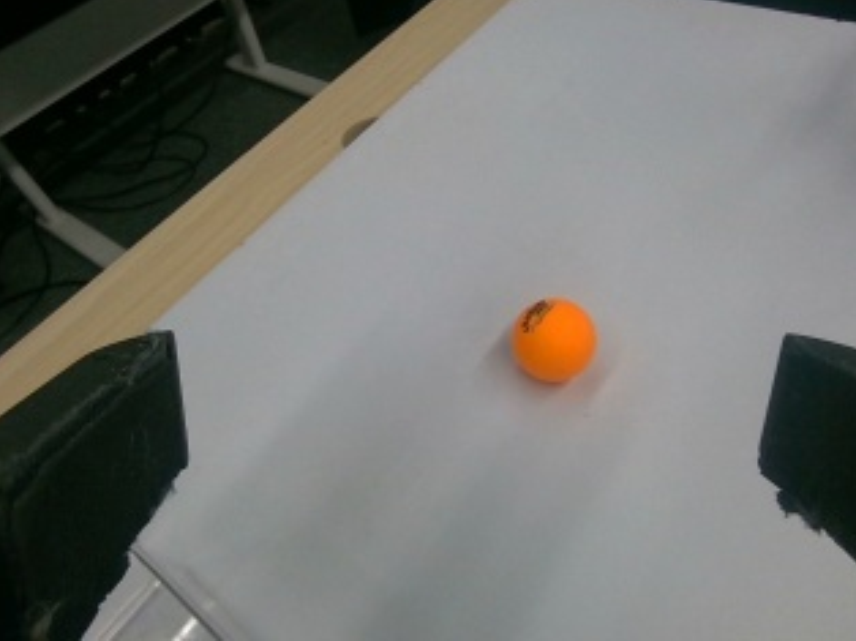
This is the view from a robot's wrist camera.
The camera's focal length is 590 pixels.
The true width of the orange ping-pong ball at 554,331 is 3.9 cm.
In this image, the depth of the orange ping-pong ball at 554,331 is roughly 27.7 cm.
